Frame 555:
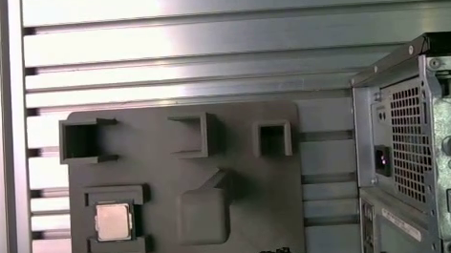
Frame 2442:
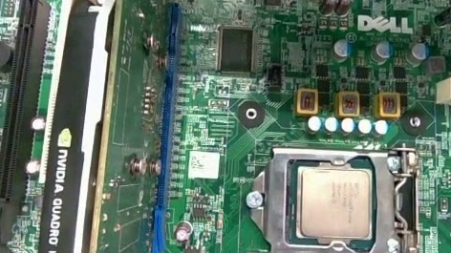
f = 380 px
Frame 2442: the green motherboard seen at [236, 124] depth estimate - 0.170 meters
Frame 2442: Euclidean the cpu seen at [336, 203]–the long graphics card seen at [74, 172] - 0.107 meters
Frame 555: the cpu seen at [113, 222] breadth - 0.035 meters
